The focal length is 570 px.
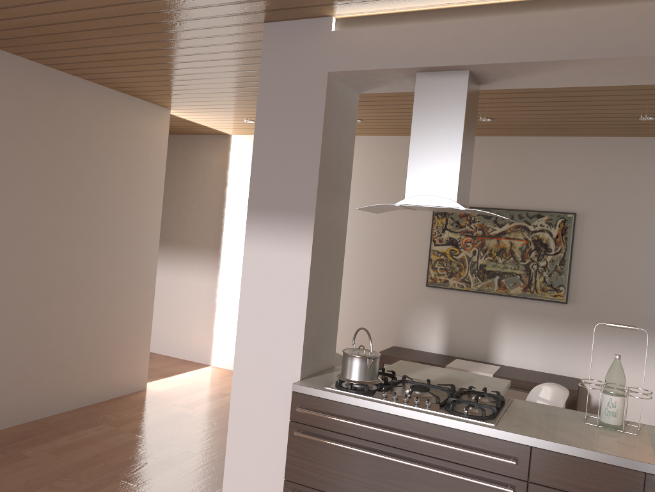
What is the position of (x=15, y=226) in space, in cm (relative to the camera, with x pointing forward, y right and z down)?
(412, -226, -14)

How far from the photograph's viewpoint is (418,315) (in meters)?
5.58

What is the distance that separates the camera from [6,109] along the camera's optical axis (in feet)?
13.0

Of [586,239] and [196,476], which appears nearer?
[196,476]

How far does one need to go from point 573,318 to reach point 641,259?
2.41ft

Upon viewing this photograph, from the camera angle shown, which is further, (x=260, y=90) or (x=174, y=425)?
(x=174, y=425)

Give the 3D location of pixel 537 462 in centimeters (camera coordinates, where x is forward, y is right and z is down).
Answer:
(225, 83, 86)

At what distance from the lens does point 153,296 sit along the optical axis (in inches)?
215

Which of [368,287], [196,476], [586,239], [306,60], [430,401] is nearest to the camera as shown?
[430,401]

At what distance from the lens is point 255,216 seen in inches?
116

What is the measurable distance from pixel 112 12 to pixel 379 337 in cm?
387

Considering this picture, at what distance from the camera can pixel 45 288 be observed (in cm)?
439

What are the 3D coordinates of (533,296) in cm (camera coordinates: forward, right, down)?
(510, 185, 45)

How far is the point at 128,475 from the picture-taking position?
11.8 feet

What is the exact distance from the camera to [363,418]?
8.44 ft

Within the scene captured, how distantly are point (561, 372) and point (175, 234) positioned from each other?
4.55 metres

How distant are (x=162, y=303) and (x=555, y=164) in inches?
186

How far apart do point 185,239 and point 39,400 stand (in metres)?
2.80

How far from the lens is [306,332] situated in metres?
2.82

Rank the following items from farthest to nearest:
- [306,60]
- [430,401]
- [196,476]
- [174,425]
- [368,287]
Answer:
[368,287]
[174,425]
[196,476]
[306,60]
[430,401]

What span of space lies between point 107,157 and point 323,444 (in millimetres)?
3302

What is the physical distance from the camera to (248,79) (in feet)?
13.4

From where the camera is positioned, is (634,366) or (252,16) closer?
(252,16)
